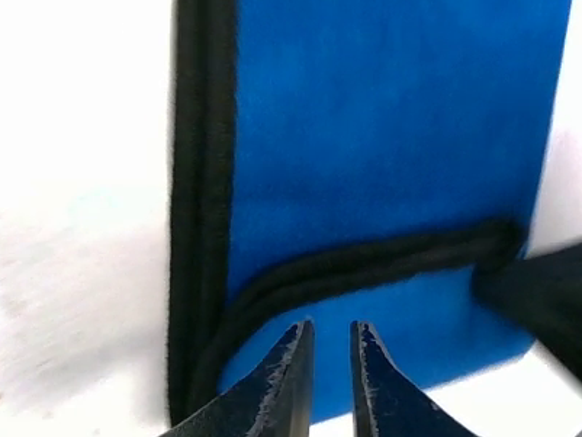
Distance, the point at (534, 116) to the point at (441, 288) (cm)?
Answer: 8.1 centimetres
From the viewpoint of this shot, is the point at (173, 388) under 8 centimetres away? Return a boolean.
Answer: false
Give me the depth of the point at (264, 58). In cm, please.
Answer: 17.5 centimetres
